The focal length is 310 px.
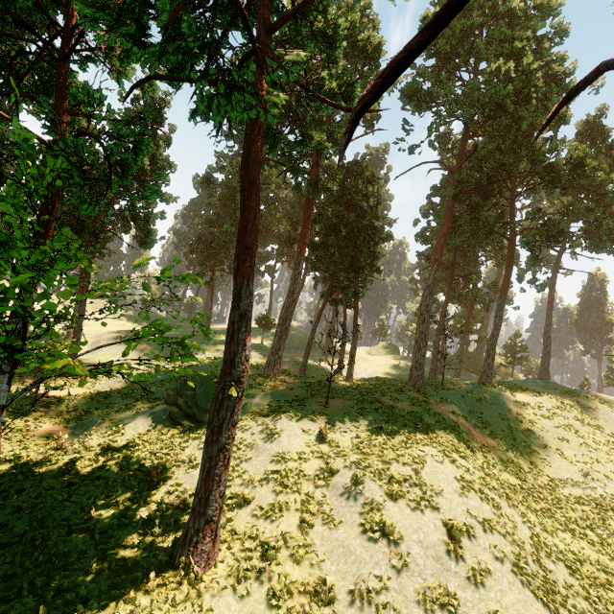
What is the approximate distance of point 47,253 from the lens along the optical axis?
34.4 ft

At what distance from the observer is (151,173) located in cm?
3192

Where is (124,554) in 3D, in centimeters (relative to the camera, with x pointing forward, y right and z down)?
(948, -565, 766)

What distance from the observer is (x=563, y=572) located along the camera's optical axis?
12148 mm

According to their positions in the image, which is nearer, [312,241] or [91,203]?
[91,203]

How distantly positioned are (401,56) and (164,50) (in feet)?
27.8

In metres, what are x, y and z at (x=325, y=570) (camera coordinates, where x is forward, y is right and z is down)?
(9.73, 0.59, 8.34)

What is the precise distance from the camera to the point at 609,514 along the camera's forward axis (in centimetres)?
1666

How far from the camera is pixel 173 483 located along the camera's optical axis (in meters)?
13.0

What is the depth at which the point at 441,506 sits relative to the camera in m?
12.1

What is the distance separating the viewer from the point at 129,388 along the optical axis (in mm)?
8555

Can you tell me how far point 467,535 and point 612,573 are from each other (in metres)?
7.44

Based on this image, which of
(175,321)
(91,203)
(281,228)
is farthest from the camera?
(175,321)

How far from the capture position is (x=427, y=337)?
2644 centimetres

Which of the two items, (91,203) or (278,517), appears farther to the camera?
(91,203)

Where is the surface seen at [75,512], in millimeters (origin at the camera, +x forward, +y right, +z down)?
(11078, -8361, 7426)

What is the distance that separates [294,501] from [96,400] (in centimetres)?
1849

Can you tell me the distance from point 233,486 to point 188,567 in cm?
365

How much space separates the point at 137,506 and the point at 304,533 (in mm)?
6440

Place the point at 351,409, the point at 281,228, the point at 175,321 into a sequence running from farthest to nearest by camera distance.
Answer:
the point at 175,321, the point at 281,228, the point at 351,409

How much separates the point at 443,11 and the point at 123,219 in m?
34.7

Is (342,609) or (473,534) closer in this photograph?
(342,609)

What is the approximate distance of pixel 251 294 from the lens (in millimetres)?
10086
